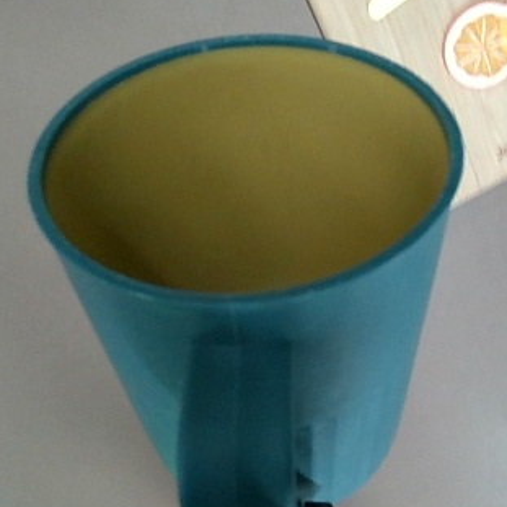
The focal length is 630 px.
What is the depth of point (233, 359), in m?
0.101
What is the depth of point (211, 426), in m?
0.096
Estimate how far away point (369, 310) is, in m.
0.110
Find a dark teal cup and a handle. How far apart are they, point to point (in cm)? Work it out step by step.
Dark teal cup: pixel (240, 194), depth ≈ 16.8 cm
Handle: pixel (237, 463), depth ≈ 9.5 cm
Gap across the image ≈ 5.6 cm
Depth gap = 16.8 - 9.5 = 7.3 cm
Distance = sqrt(gap across the image^2 + depth gap^2) = sqrt(5.6^2 + 7.3^2) = 9.2 cm
